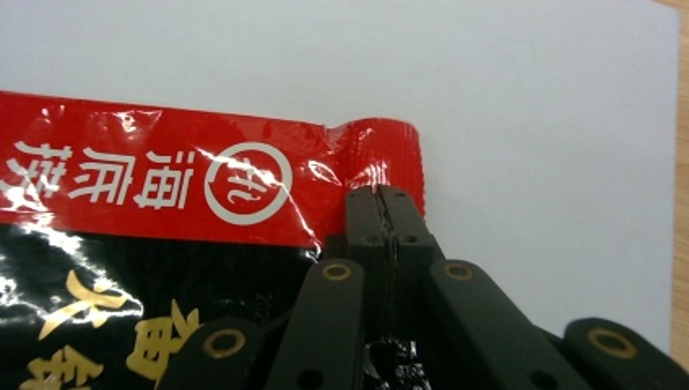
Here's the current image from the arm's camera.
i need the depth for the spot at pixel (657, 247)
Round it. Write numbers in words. Fifteen centimetres.
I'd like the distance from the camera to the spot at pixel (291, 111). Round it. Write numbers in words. Fifteen centimetres.
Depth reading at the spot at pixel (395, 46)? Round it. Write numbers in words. Seventeen centimetres.
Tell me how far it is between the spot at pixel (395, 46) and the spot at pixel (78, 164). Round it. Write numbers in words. Fourteen centimetres.
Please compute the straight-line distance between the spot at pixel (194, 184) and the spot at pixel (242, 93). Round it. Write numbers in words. Seven centimetres.
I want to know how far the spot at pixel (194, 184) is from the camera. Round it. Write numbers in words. Ten centimetres.
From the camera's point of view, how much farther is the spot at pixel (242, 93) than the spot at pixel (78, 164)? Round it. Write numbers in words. Six centimetres.
